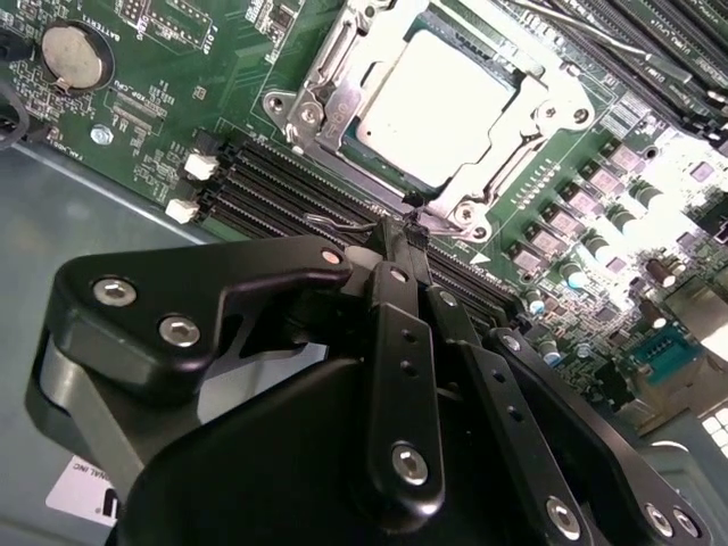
Depth of pixel (188, 142) minus depth of pixel (563, 510) (centimeters)? Just the number.
10.5

If I'm looking through this camera, how far away is pixel (726, 191) (centimeters)? Just the number.
17.2

which one is more distant pixel (701, 123) or pixel (51, 236)
pixel (51, 236)

Could you estimate how far pixel (703, 261) is from the camera (centimeters)? Just the number.
18.8

the camera and pixel (237, 60) more than 8 centimetres apart?
Yep.

